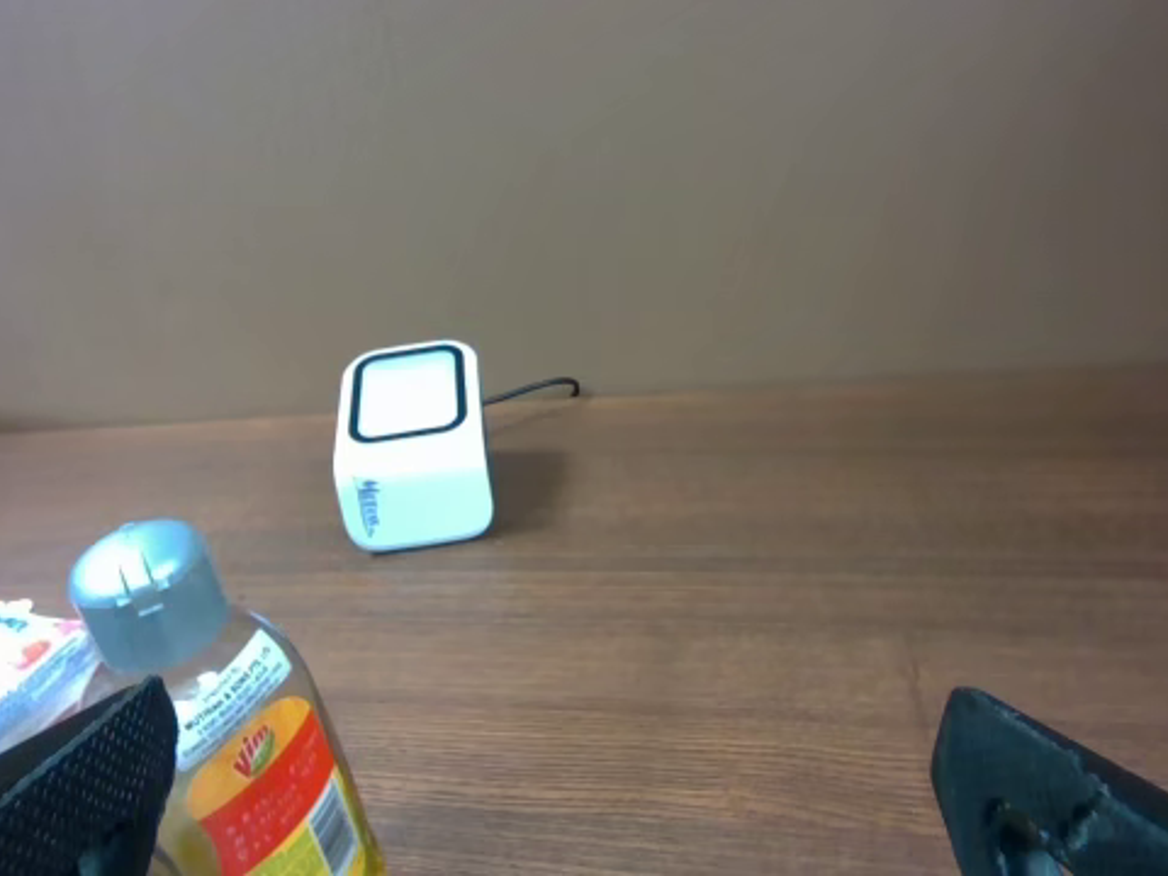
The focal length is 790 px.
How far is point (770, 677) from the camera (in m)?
0.344
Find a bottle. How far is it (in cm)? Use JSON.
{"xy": [261, 801], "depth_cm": 20.0}
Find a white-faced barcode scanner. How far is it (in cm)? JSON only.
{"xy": [412, 478], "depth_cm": 45.3}
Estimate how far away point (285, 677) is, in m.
0.206
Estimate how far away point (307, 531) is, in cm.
50.8
